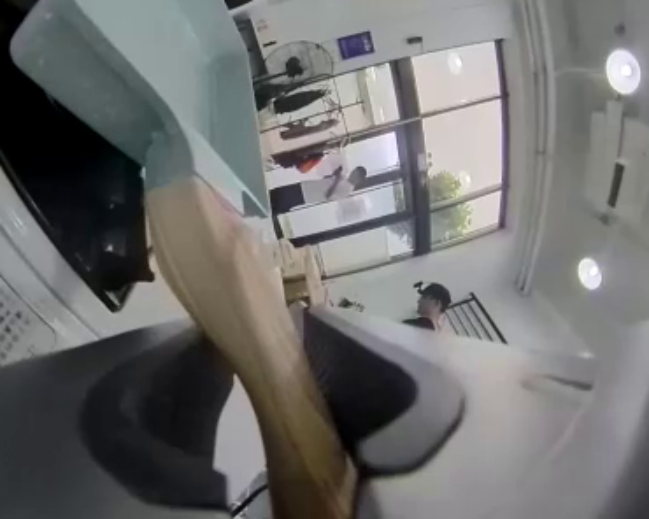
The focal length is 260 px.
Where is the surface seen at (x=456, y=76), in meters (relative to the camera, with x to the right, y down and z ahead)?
(2.069, -2.459, 3.167)

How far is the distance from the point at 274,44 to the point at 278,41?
0.061m

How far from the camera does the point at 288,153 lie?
3364 mm

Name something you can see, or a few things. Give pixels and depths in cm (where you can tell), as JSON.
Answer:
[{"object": "wooden handle", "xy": [239, 319]}, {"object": "blue sign", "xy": [355, 46], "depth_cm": 257.4}]

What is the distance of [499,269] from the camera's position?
17.705 feet

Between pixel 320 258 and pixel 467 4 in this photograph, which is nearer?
pixel 467 4

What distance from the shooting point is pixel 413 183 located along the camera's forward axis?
161.91 inches

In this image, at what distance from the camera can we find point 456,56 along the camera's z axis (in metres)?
2.983

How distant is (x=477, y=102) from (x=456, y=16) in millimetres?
1344

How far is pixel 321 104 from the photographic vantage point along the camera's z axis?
9.235ft

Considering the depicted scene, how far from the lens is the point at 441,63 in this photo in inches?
118.65

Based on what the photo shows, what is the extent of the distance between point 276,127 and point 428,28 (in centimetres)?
241.9

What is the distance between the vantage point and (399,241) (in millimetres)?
4852

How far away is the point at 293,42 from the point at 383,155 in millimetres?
2053

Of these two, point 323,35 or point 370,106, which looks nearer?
point 323,35

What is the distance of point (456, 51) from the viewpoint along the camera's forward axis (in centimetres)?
293.6

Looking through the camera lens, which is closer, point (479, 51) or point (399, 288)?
point (479, 51)

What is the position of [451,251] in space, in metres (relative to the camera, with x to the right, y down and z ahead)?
(2.353, -0.071, 4.958)
